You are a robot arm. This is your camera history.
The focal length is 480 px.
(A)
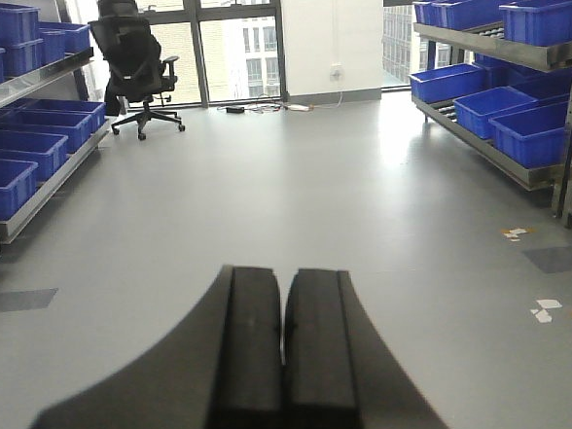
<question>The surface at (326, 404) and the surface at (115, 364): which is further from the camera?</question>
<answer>surface at (115, 364)</answer>
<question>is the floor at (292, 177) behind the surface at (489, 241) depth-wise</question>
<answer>Yes.</answer>
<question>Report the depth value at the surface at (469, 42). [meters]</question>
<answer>2.62</answer>
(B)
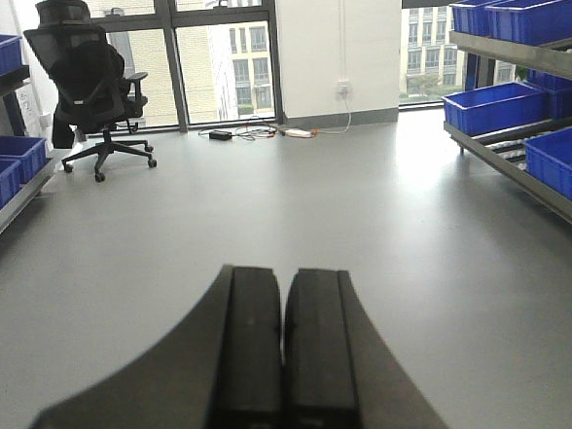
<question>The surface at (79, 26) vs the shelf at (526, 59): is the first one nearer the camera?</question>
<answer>No.</answer>
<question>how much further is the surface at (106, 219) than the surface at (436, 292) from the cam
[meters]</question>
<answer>0.71</answer>
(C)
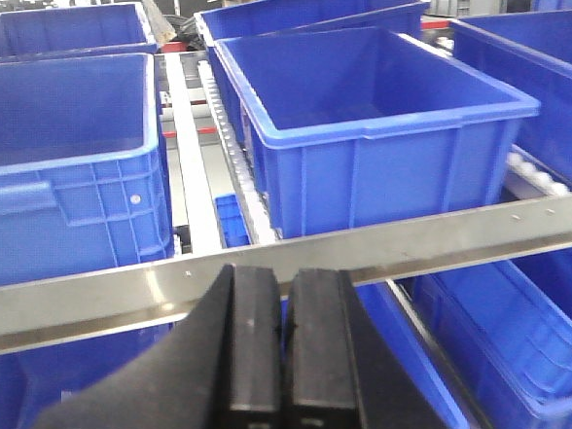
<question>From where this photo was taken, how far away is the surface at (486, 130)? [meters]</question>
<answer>0.60</answer>
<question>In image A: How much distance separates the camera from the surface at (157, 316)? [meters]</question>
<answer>1.71</answer>
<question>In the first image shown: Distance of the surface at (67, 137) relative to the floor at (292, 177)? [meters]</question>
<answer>1.29</answer>
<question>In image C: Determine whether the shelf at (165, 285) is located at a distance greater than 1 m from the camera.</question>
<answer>No.</answer>
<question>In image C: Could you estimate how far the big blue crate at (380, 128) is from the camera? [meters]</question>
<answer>0.55</answer>
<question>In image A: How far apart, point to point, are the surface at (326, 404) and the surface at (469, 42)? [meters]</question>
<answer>2.89</answer>
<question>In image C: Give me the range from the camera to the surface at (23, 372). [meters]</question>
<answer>0.98</answer>
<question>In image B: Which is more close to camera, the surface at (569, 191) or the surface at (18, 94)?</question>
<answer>surface at (569, 191)</answer>
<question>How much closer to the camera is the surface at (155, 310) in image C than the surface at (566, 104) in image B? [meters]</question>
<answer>1.92</answer>
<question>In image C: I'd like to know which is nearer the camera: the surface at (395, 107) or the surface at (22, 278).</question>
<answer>surface at (22, 278)</answer>
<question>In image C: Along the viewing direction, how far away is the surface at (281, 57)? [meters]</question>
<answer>0.93</answer>
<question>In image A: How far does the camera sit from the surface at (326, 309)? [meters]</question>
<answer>0.10</answer>
